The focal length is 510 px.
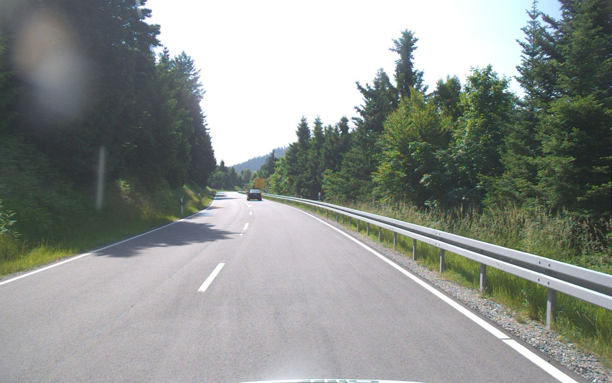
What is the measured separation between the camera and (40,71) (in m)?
22.5

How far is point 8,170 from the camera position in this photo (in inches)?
681

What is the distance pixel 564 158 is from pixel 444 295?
1006cm

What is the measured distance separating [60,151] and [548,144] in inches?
776

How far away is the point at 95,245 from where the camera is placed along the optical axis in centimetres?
1523

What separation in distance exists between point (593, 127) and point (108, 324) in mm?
14689

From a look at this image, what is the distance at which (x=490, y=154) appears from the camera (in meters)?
27.9

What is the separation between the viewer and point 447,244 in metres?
9.40

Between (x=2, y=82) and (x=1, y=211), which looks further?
(x=2, y=82)

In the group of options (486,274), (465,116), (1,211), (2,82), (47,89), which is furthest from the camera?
(465,116)

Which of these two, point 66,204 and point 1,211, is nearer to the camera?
point 1,211

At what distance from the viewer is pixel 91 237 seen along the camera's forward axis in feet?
56.0

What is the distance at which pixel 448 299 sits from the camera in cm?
762

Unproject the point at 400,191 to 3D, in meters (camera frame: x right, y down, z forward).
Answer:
(5.78, 0.17, 33.28)

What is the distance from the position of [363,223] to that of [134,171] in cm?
2376

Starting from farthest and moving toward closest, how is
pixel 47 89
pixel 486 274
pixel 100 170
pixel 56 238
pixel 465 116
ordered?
pixel 465 116
pixel 100 170
pixel 47 89
pixel 56 238
pixel 486 274

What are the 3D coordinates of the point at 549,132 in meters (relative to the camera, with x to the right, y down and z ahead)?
(8.37, -1.87, 18.03)

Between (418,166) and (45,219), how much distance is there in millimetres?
23853

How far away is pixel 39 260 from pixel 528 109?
1825cm

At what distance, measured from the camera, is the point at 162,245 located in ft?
47.7

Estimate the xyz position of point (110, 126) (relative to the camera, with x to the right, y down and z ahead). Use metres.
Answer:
(-10.27, -2.99, 26.31)

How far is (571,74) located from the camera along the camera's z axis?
52.1 ft

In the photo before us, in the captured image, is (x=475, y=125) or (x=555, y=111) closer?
(x=555, y=111)
